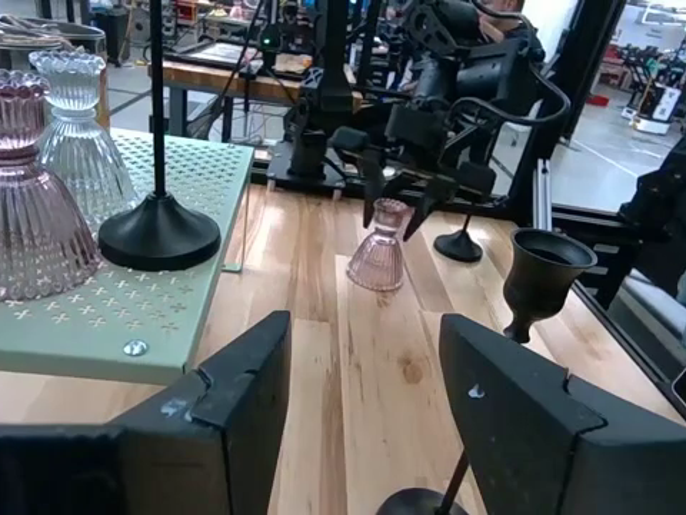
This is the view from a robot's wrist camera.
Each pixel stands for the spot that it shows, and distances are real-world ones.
distance from the point at (520, 348) to the point at (187, 441)? Roughly 6.1 centimetres.
Of the point at (340, 103) and the point at (230, 338), which one is farther from the camera? the point at (340, 103)
How much distance separates the camera from the point at (200, 79)? I'd estimate 168.8 centimetres.
Range to the point at (177, 120)? Depth: 183.8 centimetres.
Can you tell how far the point at (187, 441) is from the camera? The camera is 4.9 centimetres from the point at (187, 441).
Which is farther away in this picture, the point at (136, 306) or the point at (520, 348)? The point at (136, 306), I'd say.
